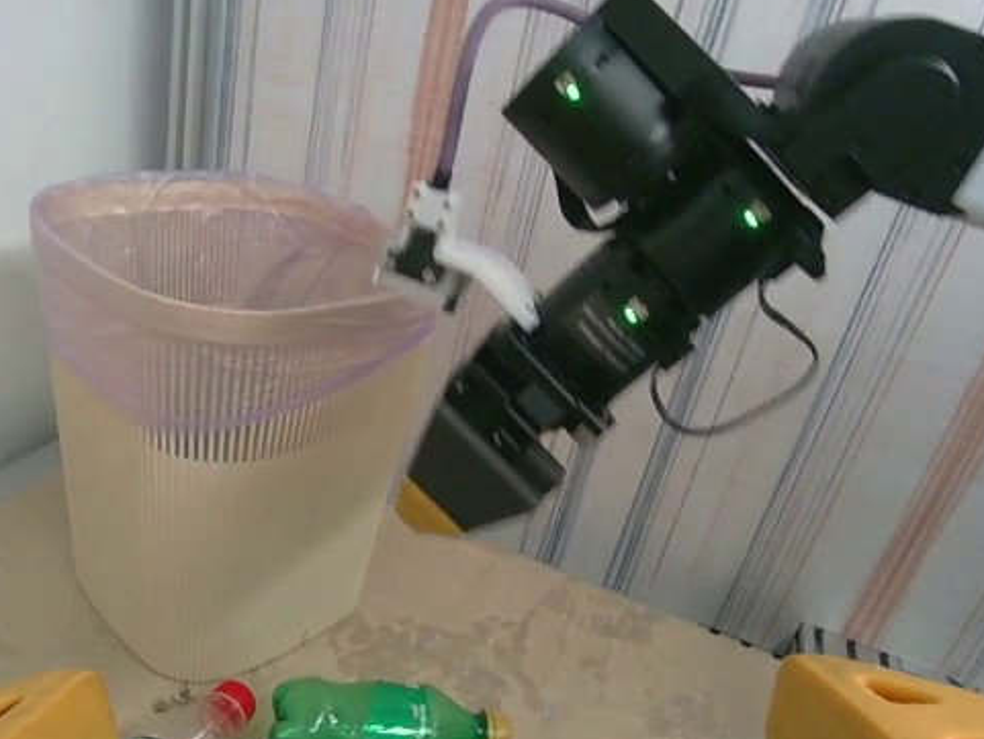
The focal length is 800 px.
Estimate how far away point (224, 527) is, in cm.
50.6
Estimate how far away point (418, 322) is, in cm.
52.1
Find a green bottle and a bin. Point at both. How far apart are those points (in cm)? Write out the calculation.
Green bottle: pixel (377, 727), depth ≈ 50.6 cm
Bin: pixel (221, 432), depth ≈ 46.5 cm
Gap in the image plane ≈ 20.9 cm
Depth gap = 50.6 − 46.5 = 4.1 cm
Total distance = √(gap in the image plane² + depth gap²) = √(20.9² + 4.1²) = 21.3 cm
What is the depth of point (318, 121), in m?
0.78
